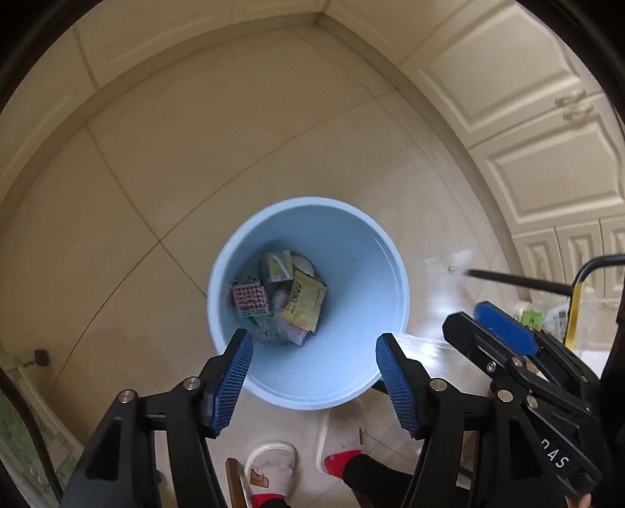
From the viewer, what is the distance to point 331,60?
612mm

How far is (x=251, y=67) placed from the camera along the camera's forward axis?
535mm

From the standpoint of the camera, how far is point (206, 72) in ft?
1.64

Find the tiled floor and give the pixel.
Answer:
(175,156)

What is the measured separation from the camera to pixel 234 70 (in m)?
0.52
